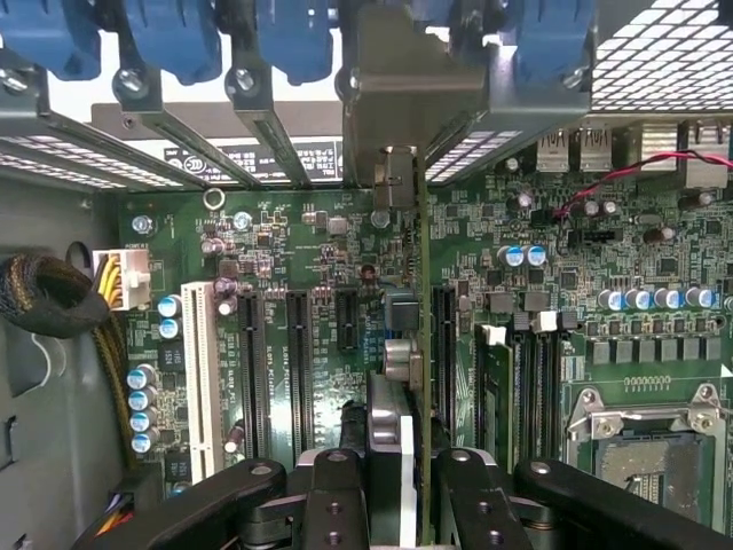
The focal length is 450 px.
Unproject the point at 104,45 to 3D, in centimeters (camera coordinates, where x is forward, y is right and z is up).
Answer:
(7.7, -4.5, 4.1)

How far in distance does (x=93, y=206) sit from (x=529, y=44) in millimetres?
174

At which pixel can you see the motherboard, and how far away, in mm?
(298, 264), 192 mm

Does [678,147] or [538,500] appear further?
[678,147]

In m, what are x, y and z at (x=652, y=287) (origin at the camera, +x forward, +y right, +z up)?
(0.201, 0.129, -0.003)

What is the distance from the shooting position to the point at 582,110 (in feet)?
0.279

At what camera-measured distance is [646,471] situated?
0.671 ft

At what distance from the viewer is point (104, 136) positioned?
0.102m

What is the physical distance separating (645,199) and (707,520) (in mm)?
153

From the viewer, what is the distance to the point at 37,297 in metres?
0.129

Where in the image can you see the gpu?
(423,345)

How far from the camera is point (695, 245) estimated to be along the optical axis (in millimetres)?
200

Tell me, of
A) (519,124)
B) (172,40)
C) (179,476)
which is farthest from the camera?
(179,476)

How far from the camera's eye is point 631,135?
171 millimetres

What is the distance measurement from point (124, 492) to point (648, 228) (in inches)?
9.65

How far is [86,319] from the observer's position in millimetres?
141

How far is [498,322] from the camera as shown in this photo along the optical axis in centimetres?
19.8

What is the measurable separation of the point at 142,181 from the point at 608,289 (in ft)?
0.646

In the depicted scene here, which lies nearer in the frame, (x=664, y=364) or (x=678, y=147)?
(x=678, y=147)
